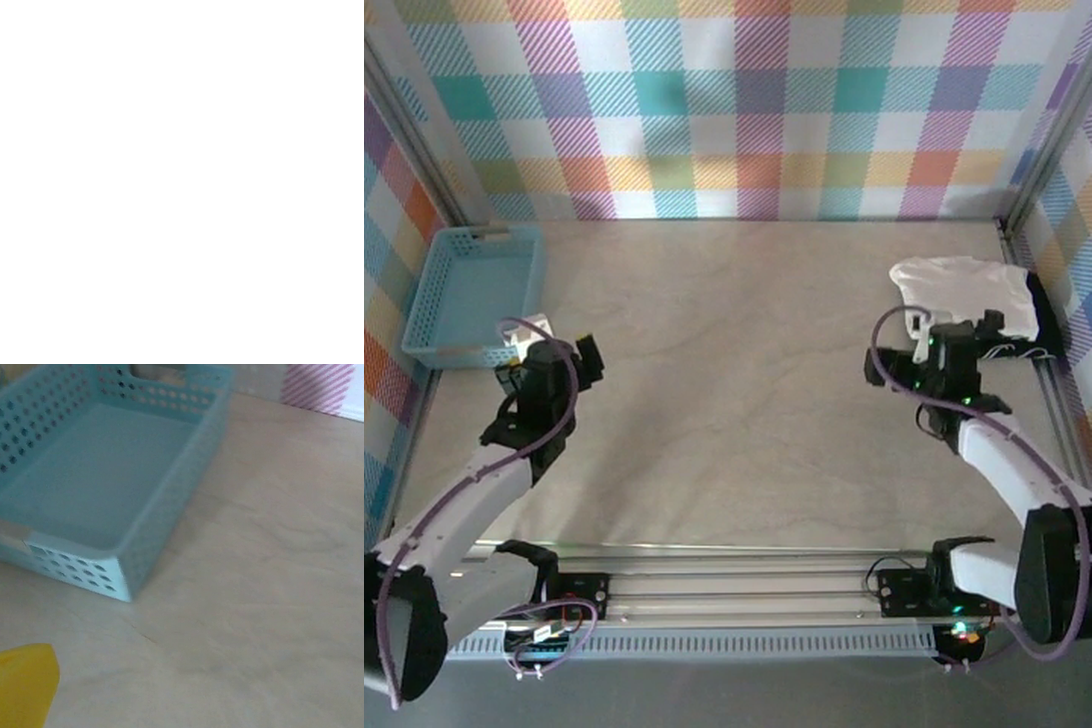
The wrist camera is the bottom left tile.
1. So if I just push forward from here, do I pass within 3 cm of the blue basket at (173, 494)? Reply YES or NO.
NO
2. How much approach distance remains between the fingertips and the blue basket at (173, 494)? Reply in plain English.
The blue basket at (173, 494) lies ahead of the gripper tips, along the gripper axis, by 19.6 cm.
